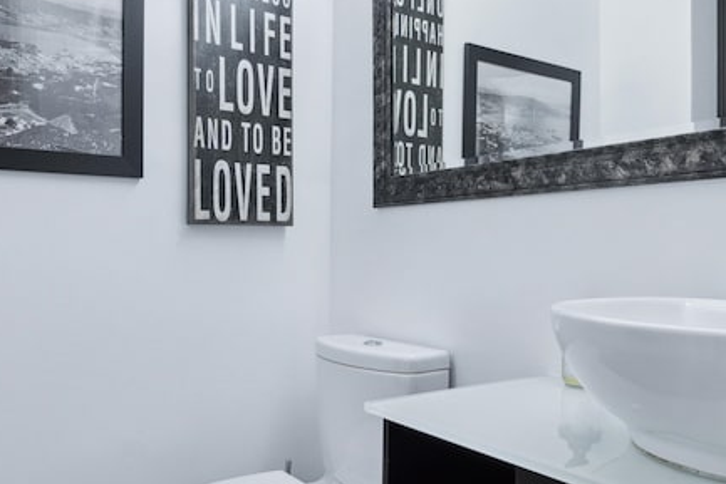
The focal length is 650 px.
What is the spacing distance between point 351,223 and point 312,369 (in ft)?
1.55

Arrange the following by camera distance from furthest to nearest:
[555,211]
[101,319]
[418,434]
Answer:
[101,319] > [555,211] > [418,434]

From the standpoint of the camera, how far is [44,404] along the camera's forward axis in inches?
61.7

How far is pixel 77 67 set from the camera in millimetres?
1606

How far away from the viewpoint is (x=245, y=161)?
186cm

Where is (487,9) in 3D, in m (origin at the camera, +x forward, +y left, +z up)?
(1.56, -0.29, 0.56)

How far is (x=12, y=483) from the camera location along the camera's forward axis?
1.52 metres

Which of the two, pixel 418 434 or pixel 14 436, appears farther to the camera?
pixel 14 436

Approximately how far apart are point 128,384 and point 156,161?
0.60 meters

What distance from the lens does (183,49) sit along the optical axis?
1786 mm

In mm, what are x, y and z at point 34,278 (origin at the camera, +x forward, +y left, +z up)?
(1551, 799, -90)

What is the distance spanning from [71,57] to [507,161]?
1.10m

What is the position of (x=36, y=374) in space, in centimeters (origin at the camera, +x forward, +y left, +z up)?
(156, 80, -32)

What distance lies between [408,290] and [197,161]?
0.68 m

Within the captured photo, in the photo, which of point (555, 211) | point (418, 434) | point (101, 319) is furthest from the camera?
point (101, 319)

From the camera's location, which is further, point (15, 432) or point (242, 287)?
point (242, 287)

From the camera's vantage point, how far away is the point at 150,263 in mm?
1727

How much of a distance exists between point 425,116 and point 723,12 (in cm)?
74

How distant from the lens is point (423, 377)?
1.54 metres

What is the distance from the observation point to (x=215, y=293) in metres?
1.84

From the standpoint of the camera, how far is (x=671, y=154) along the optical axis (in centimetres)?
118

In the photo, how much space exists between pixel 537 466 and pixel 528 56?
0.94m
